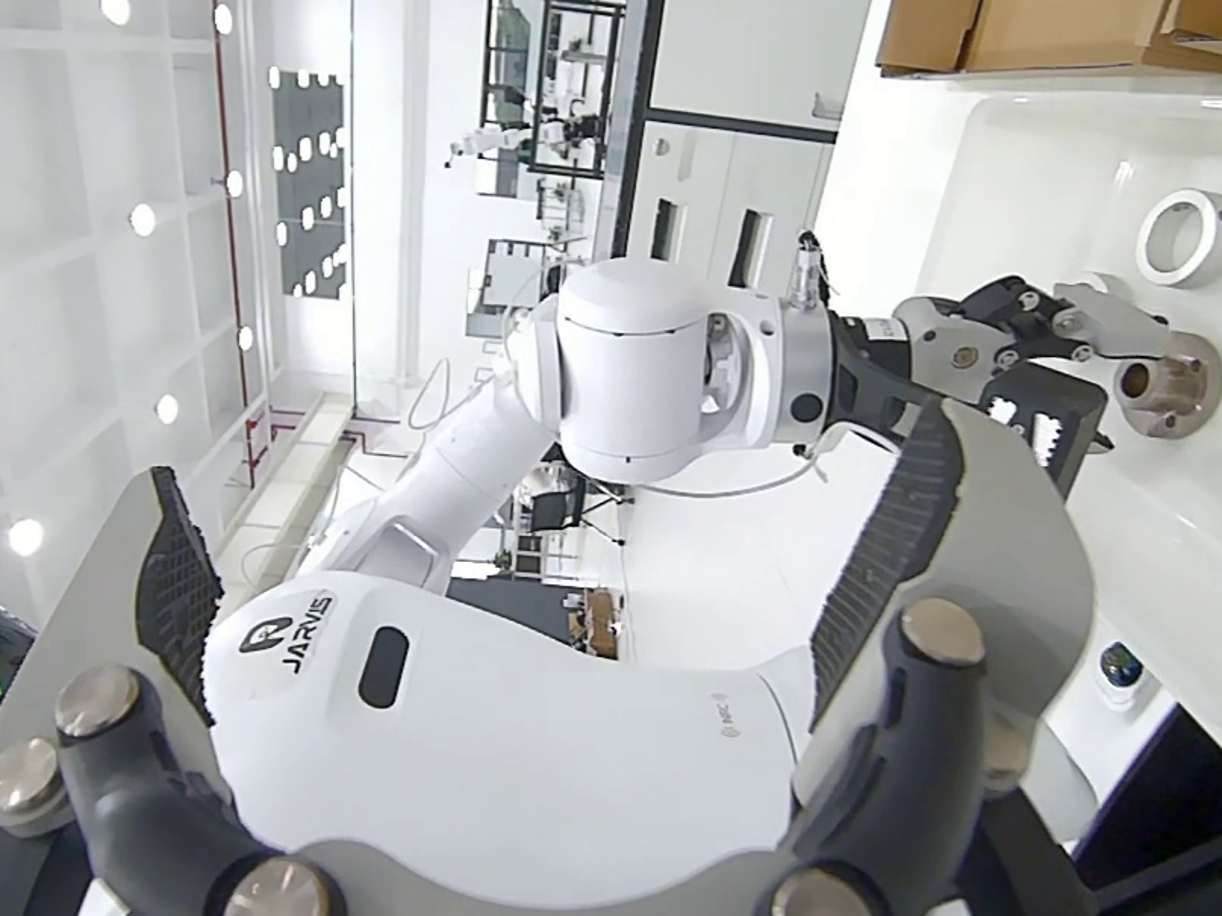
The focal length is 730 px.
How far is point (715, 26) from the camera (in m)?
0.97
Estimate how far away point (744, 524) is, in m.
3.25
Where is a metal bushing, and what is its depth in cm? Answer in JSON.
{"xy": [1163, 395], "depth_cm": 34.7}
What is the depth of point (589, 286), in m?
0.34
